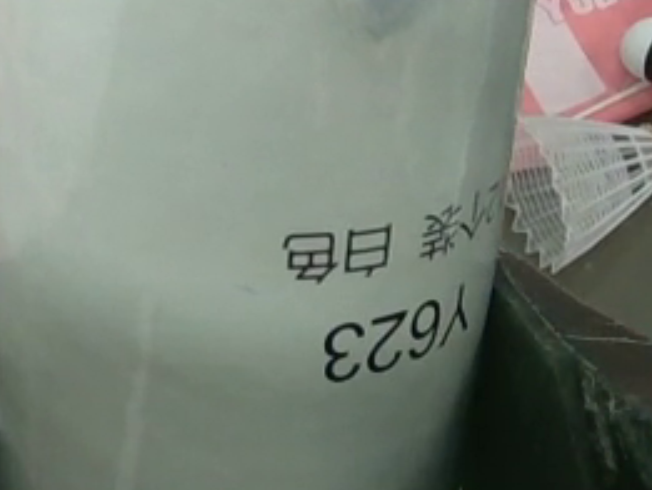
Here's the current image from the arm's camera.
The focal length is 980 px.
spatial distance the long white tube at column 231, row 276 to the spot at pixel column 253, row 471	21 millimeters
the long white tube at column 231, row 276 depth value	84 millimeters
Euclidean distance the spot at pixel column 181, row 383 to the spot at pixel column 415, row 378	24 millimeters
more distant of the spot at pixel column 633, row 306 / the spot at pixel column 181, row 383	the spot at pixel column 633, row 306
